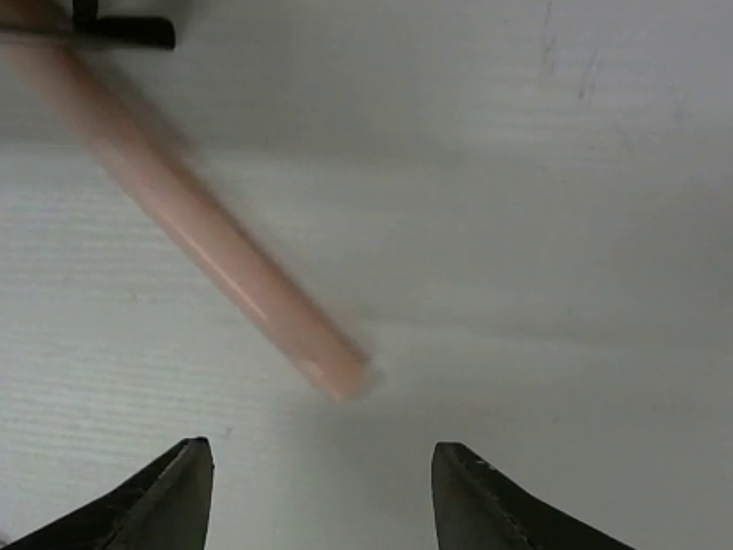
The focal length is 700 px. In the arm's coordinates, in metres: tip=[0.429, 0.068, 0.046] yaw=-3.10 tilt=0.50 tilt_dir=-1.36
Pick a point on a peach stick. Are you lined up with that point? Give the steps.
Peach stick: at (167, 185)
Where the gripper would land: (333, 389)
Offset right in the picture ~ -0.040 m
Offset up in the picture ~ 0.052 m
Picture right, in the arm's axes = (cos(yaw), sin(yaw)) = (cos(-3.10), sin(-3.10)) = (-0.999, -0.042)
Picture up, in the arm's axes = (-sin(yaw), cos(yaw)) = (0.042, -0.999)
Move = offset right * picture right + offset up * picture up = -0.040 * (-0.999, -0.042) + 0.052 * (0.042, -0.999) = (0.042, -0.050) m
New position = tip + move = (0.429, 0.068) + (0.042, -0.050) = (0.471, 0.018) m
Distance to move = sqrt(0.042**2 + (-0.050)**2) = 0.065 m
Lined up (within 0.02 m)? 0.065 >= 0.02, so no
